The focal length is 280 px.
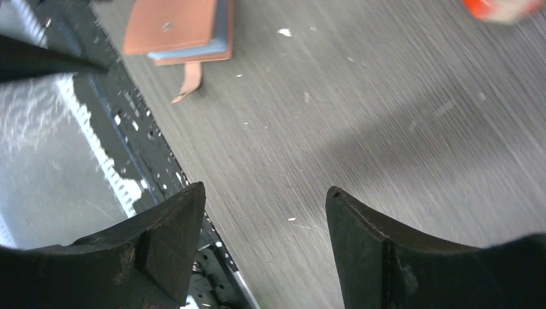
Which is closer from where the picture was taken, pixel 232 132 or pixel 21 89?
pixel 232 132

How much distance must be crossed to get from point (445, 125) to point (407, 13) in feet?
0.307

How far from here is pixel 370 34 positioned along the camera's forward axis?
0.763 feet

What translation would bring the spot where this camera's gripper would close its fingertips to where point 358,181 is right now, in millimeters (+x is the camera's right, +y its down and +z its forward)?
(85, 4, 107)

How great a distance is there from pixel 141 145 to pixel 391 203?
12.01 inches

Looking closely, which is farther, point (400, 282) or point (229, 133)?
point (229, 133)

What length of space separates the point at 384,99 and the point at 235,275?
25.5 centimetres

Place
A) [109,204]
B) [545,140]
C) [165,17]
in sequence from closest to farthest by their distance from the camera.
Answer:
[545,140] → [165,17] → [109,204]

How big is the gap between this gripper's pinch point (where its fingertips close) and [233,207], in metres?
0.179

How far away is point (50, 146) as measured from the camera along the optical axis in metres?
0.441

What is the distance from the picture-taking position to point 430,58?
218 mm

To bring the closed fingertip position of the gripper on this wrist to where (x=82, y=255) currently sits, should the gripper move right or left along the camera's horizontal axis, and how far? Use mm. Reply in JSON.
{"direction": "left", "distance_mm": 35}

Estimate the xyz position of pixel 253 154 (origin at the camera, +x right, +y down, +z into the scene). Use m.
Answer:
(-0.017, -0.003, 0.298)

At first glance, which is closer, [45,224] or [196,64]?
[196,64]

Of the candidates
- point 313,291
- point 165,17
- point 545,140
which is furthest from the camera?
point 313,291

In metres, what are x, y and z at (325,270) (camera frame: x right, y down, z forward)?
(0.057, 0.115, 0.285)

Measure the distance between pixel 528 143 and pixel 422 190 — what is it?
7.8 cm

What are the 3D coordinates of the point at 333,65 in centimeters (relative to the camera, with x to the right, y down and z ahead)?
(5.7, -8.2, 24.9)

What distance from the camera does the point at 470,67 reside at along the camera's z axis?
0.208 meters

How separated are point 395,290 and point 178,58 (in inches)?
12.20

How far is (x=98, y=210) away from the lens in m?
0.417

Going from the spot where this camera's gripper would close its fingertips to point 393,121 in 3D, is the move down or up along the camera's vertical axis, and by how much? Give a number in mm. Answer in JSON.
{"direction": "up", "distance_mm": 49}

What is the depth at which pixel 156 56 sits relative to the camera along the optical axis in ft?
1.016

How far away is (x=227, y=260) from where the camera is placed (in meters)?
0.335

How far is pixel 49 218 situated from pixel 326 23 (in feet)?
1.765

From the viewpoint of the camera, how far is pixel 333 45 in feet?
0.807

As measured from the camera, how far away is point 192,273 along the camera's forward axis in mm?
345
